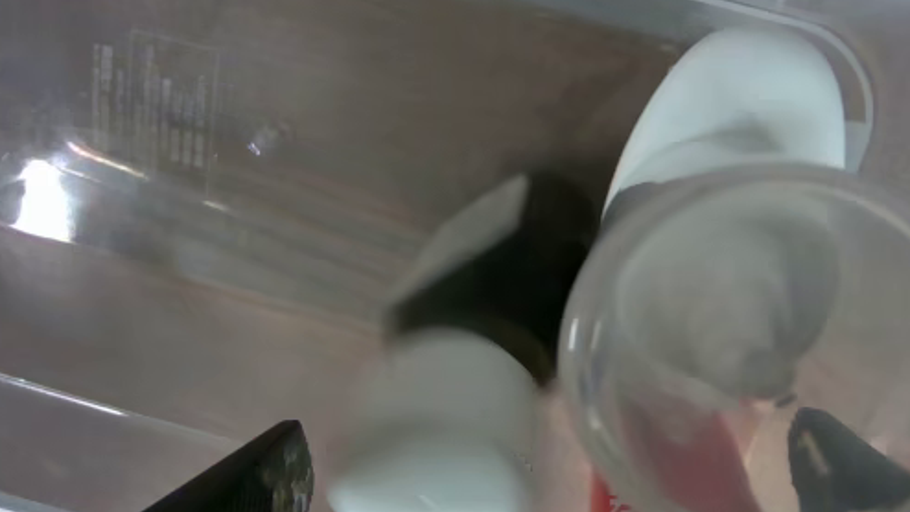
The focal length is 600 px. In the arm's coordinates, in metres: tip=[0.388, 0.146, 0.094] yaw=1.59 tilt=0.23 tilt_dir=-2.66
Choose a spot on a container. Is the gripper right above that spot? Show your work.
Container: pixel (251, 80)
Where the gripper would land: (561, 272)
Offset right in the image ≈ -0.100 m
Offset up in the image ≈ 0.061 m
Image right, in the arm's axes = (cos(yaw), sin(yaw)) = (cos(1.59), sin(1.59)) = (-0.019, 1.000)
Image up, in the arm's axes = (-sin(yaw), cos(yaw)) = (-1.000, -0.019)
Move = offset right · image right + offset up · image up = -0.100 · (-0.019, 1.000) + 0.061 · (-1.000, -0.019) = (-0.059, -0.101) m
New position = tip + move = (0.388, 0.146) + (-0.059, -0.101) = (0.329, 0.045) m
Length of the move = √((-0.059)² + (-0.101)²) = 0.117 m
Lined up (within 0.02 m)? 0.117 ≥ 0.02, so no
